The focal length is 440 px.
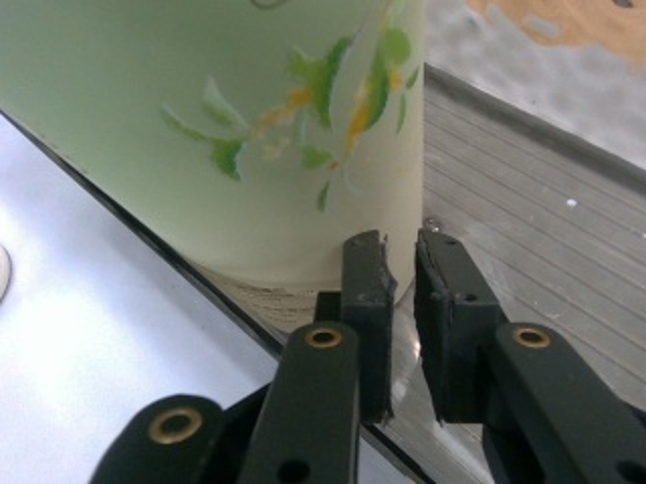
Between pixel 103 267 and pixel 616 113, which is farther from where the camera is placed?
pixel 103 267

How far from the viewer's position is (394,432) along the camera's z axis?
15.4 centimetres

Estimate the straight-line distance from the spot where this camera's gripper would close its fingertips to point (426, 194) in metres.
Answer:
0.087

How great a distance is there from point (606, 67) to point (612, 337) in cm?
9.9

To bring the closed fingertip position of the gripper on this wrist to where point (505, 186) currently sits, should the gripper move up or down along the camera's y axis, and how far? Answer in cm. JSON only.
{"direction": "up", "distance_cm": 3.0}

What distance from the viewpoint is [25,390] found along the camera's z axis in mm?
192

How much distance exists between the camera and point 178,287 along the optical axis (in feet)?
0.646

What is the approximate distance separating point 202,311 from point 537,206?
0.484 ft

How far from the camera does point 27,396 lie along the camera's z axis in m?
0.191

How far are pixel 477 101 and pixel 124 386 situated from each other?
0.199 metres

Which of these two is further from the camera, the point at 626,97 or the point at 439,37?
the point at 439,37

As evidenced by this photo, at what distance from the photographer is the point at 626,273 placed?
0.158m

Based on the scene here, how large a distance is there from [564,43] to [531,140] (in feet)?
0.142

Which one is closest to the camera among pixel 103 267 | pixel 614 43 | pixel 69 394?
pixel 614 43

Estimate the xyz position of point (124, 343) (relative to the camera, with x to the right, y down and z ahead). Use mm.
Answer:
(-83, 43, 191)

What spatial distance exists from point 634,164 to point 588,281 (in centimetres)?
5.8

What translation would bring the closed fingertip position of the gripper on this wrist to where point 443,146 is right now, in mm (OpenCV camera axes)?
(37, -51, 87)

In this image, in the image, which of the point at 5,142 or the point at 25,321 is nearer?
the point at 25,321

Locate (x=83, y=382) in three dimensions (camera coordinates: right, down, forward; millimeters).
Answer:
(-97, 58, 188)

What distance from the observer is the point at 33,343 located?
0.200 m

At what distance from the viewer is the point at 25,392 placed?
192mm

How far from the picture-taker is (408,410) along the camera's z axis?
0.512 ft

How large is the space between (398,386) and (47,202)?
197 mm

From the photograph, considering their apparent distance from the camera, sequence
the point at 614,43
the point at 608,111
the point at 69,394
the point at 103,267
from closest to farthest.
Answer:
1. the point at 614,43
2. the point at 608,111
3. the point at 69,394
4. the point at 103,267

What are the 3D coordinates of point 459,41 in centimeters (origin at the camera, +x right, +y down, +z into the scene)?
(6.2, -9.2, 19.5)

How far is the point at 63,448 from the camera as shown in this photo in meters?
0.178

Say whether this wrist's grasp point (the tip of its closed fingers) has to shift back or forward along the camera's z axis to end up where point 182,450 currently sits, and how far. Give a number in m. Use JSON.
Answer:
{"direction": "back", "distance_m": 0.057}
